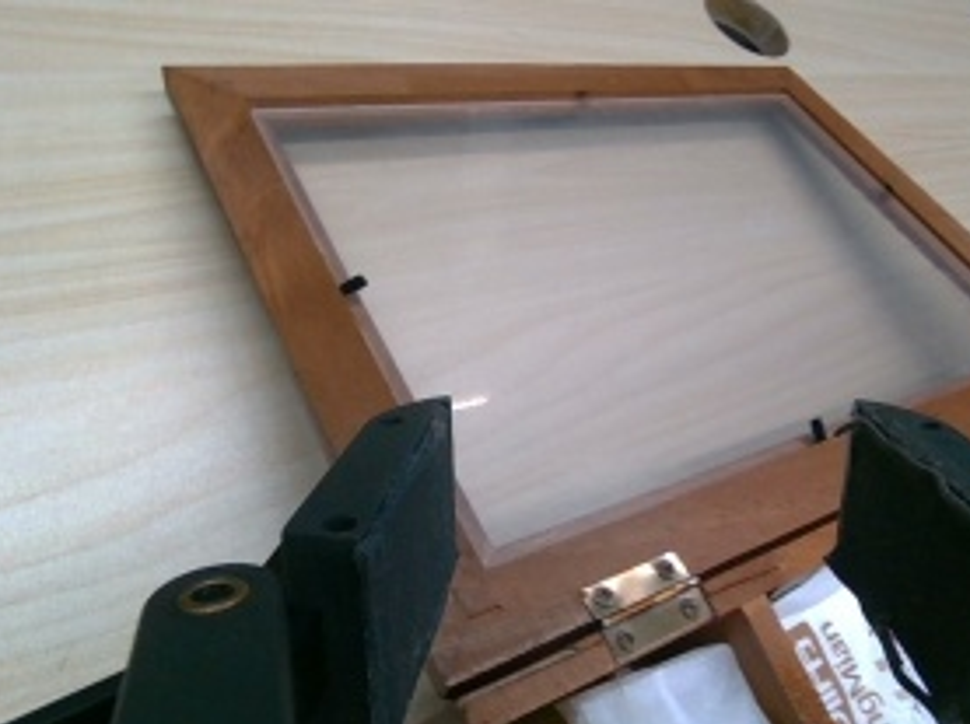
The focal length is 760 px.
The hinge at pixel column 646, row 603 measures 1.6 cm across.
The depth of the hinge at pixel column 646, row 603 is 15.0 cm.
The lid at pixel column 663, row 271 appears at a camera distance of 27.2 cm.
A string stretched from the hinge at pixel column 646, row 603 to the lid at pixel column 663, row 271 would measure 15.1 cm.
